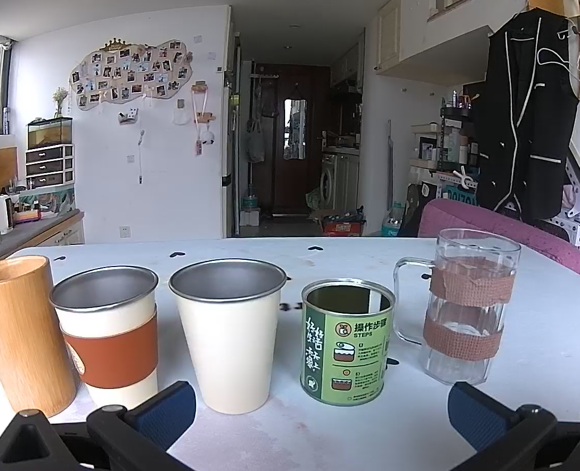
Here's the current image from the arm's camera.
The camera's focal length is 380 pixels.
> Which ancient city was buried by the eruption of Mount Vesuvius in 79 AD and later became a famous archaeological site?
The Roman city of Pompeii was buried by the eruption of Mount Vesuvius.
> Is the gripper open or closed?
Open
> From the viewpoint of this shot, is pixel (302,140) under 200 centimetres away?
no
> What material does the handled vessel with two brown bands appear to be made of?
Clear glass or plastic
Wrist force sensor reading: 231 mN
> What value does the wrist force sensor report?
231 mN
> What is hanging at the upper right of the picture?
Dark clothing
